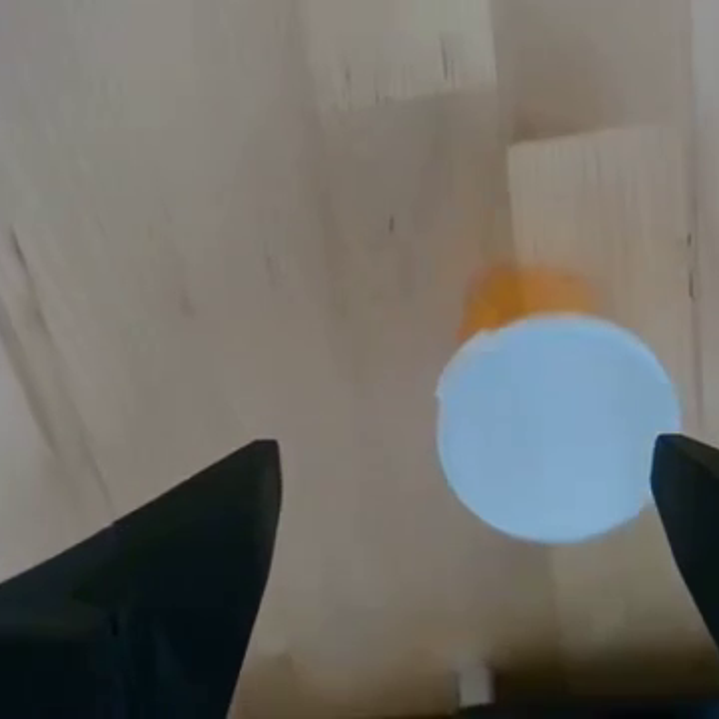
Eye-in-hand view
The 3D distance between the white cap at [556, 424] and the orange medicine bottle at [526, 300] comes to 6.8 cm.
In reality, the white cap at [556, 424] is 4.3 cm wide.
